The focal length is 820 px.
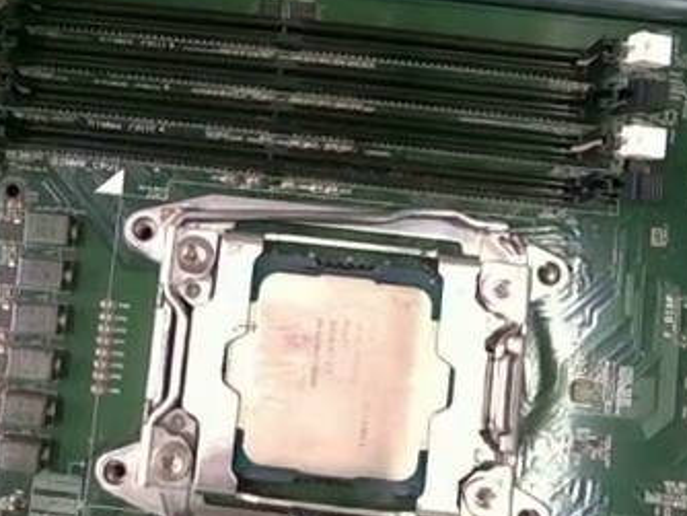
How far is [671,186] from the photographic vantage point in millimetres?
206

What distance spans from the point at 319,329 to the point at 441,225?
0.038 meters

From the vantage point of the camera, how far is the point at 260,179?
192 mm

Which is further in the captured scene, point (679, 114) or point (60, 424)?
point (679, 114)

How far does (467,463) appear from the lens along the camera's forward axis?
0.188 m

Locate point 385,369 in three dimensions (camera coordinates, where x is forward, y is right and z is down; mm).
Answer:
(185, 9, 25)

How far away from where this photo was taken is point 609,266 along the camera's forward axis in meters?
0.203

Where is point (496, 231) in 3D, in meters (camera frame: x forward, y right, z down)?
(0.195, 0.034, -0.006)

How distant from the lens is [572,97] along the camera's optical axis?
199 mm

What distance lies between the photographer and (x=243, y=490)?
0.599 ft

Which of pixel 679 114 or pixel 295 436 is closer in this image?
pixel 295 436

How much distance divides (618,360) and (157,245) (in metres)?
0.111

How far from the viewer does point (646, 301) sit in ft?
0.667

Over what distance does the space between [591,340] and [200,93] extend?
108mm

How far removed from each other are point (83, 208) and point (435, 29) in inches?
3.70

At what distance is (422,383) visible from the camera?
0.187 metres

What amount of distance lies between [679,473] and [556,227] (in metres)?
0.063

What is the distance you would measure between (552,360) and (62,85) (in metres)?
0.132

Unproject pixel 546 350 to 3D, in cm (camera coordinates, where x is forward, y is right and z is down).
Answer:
(19.9, 4.6, 2.1)

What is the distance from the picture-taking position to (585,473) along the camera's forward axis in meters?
0.198
